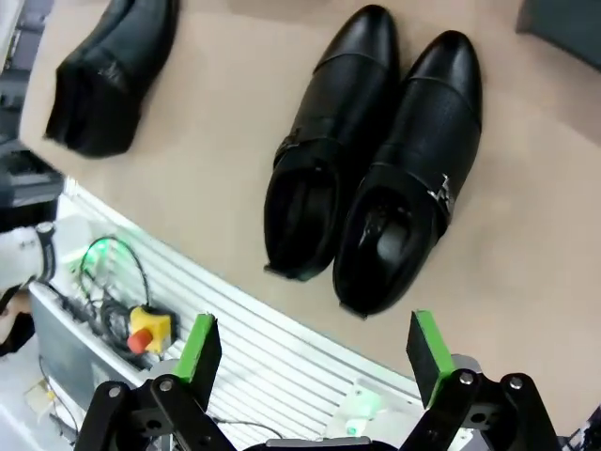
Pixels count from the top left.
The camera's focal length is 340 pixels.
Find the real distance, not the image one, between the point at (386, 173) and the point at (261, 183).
~7 inches

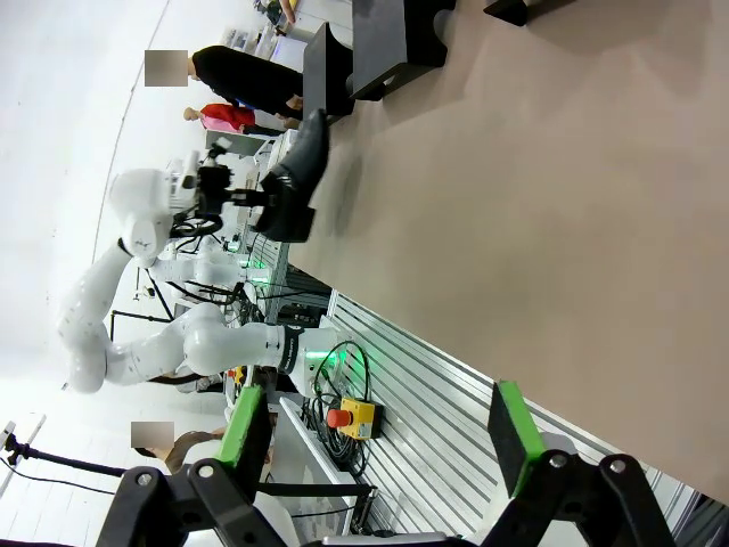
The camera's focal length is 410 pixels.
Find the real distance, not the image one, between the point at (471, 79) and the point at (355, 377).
~27 inches

